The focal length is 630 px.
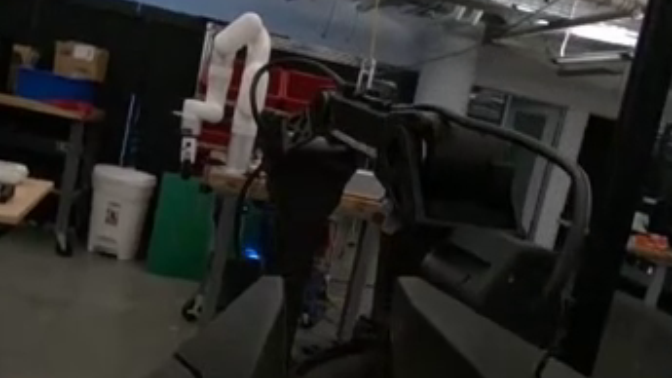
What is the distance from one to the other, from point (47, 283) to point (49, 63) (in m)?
1.641

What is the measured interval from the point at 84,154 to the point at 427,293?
4648mm

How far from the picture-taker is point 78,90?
4217 mm

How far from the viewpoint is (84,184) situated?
4358 millimetres

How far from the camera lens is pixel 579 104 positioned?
603.2 cm

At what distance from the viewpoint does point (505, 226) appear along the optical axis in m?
0.401

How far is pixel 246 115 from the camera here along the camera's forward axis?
241.6cm

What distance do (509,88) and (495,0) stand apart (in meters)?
1.175

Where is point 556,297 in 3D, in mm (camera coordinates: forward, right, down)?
(352, 120, 59)

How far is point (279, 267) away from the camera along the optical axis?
0.652 meters

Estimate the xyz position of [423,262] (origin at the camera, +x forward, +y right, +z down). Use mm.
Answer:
(376, 51, 43)

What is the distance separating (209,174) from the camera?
2.405 meters

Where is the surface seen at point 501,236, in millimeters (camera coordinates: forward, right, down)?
(350, 89, 26)

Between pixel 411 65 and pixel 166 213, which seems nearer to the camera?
pixel 166 213

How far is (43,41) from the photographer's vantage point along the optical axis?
14.126 ft

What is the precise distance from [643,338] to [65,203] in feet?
12.545

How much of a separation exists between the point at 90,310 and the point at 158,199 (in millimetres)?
1024

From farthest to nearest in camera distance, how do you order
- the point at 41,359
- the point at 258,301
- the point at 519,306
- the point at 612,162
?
the point at 41,359 → the point at 612,162 → the point at 519,306 → the point at 258,301

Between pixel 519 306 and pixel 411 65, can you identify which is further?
pixel 411 65

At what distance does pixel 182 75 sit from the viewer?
15.076 feet

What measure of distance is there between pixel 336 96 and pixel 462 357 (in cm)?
51.0

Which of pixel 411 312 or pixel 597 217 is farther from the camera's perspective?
pixel 597 217

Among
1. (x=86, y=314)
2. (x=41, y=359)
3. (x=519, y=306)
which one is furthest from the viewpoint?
(x=86, y=314)
